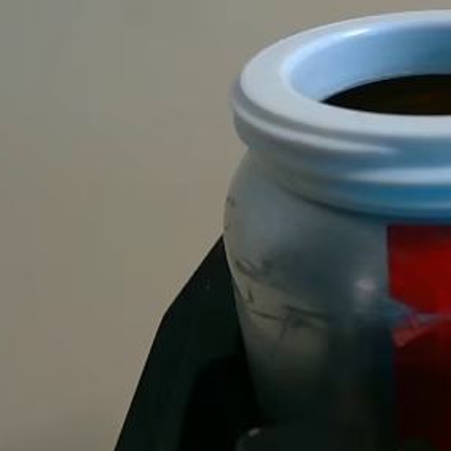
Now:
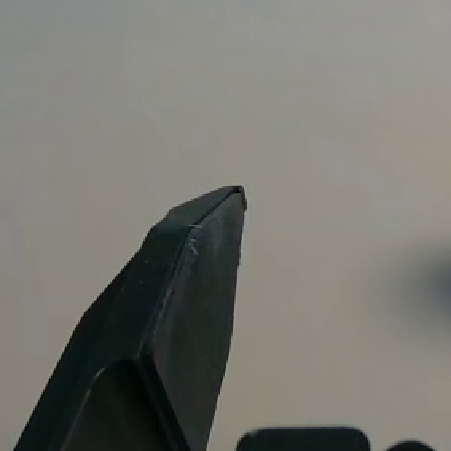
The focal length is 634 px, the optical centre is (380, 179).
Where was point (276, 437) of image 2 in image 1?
on the gripper
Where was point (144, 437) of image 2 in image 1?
on the gripper
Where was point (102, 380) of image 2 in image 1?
on the gripper
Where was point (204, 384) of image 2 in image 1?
on the gripper
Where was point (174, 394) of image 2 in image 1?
on the gripper
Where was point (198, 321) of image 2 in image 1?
on the gripper
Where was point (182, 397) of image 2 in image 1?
on the gripper
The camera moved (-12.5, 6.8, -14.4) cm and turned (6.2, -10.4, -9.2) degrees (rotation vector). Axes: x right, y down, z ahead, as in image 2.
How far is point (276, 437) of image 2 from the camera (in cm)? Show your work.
Same point in image 1: it moves with the camera, so can't triangulate
Depth by eye ≈ 6.7 cm
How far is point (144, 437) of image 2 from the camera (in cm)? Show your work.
Same point in image 1: it moves with the camera, so can't triangulate
Depth by eye ≈ 8.5 cm
